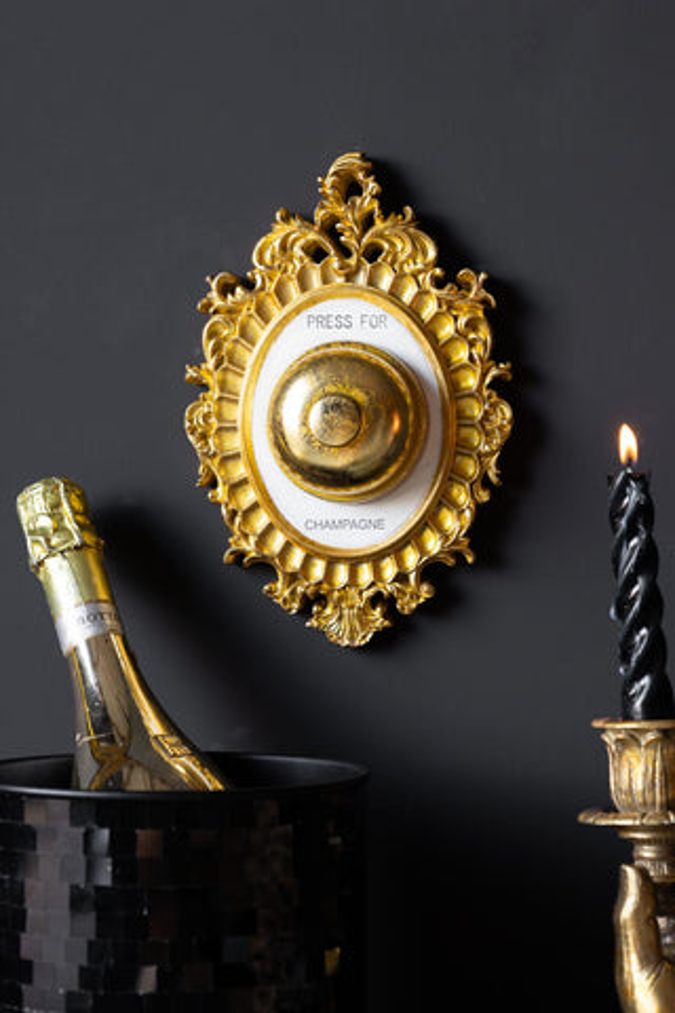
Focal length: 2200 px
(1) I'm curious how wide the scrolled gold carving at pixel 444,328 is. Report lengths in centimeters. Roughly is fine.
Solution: 16 cm.
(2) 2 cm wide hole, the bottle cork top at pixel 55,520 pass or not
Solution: Nope.
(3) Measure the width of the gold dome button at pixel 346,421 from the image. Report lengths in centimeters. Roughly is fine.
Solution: 8 cm.
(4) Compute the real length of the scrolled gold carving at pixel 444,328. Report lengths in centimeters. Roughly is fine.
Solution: 25 cm.
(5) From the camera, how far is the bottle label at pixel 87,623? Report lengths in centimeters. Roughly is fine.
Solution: 110 cm.
